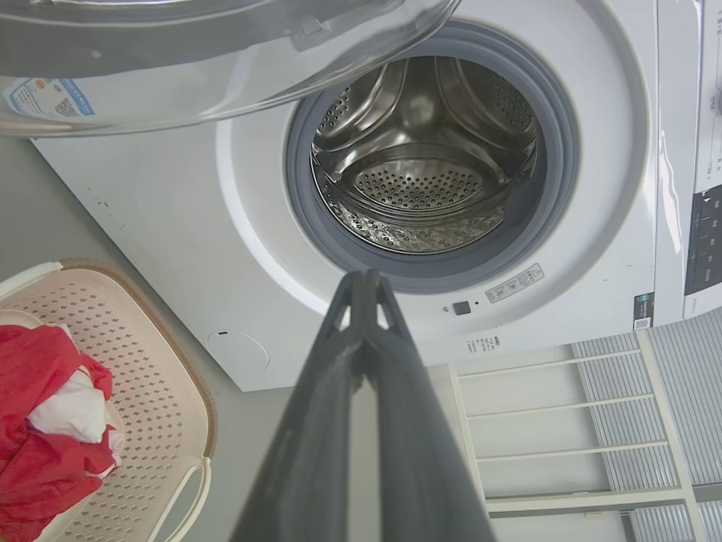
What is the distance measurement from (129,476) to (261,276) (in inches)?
11.98

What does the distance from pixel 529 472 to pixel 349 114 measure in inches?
77.27

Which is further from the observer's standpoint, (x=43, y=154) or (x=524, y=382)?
(x=524, y=382)

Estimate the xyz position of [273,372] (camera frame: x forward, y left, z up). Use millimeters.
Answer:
(689, 161, -185)

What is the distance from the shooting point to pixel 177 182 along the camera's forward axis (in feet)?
1.57

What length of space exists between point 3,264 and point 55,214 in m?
0.10

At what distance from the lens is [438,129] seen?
0.78m

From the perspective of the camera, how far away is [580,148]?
39.7cm

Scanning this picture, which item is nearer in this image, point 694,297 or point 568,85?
point 568,85

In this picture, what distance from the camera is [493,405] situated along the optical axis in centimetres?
198.6

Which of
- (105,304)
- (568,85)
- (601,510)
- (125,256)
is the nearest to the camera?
(568,85)

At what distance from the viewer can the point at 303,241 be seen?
52.1 centimetres

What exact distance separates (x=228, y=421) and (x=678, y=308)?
773 millimetres

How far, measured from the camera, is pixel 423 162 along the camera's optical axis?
0.82 m

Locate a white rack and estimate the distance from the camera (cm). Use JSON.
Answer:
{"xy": [565, 406], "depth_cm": 183.4}

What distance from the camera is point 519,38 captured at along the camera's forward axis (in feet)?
1.15

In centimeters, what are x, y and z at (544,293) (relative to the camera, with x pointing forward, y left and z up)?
(51.1, -25.7, -3.1)

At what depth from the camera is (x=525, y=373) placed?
190.6 centimetres
